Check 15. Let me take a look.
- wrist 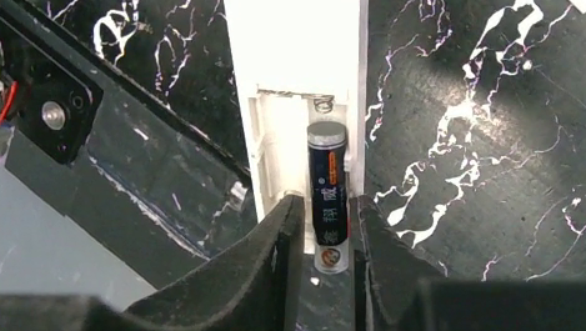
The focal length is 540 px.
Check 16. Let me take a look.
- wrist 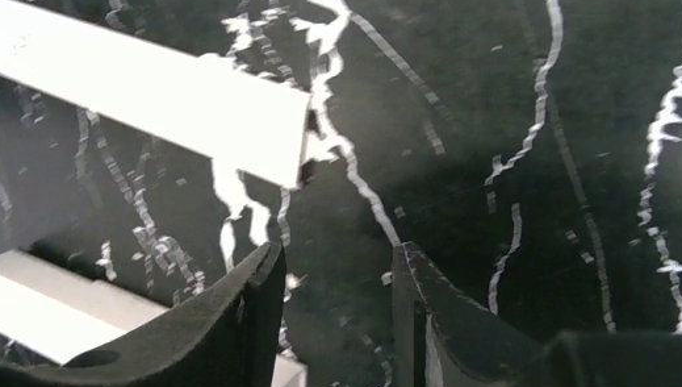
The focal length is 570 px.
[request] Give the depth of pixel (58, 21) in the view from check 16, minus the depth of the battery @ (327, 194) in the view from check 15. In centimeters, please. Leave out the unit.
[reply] 6.0
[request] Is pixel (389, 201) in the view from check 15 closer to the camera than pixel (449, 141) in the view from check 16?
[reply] no
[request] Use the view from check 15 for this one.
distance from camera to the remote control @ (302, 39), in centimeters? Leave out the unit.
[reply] 11.5
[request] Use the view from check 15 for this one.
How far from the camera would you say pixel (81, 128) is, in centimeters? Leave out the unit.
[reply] 38.7
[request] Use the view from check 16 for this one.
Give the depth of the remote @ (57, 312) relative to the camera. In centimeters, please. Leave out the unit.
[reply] 22.0
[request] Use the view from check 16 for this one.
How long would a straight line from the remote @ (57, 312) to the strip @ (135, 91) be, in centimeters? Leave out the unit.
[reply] 9.3
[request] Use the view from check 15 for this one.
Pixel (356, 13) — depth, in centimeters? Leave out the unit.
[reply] 10.8
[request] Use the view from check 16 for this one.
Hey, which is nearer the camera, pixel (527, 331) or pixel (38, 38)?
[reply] pixel (527, 331)
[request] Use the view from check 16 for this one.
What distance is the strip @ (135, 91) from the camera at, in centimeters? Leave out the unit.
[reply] 19.1
